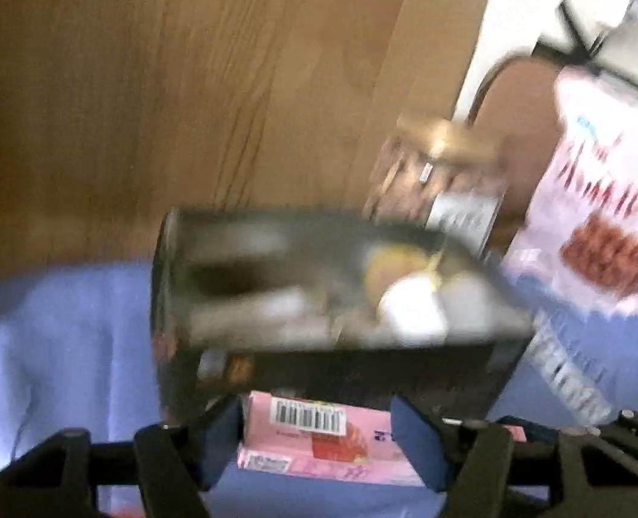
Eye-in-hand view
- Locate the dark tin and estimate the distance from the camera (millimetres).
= <332, 366>, 198 mm
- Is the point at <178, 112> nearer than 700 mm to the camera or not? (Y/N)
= Y
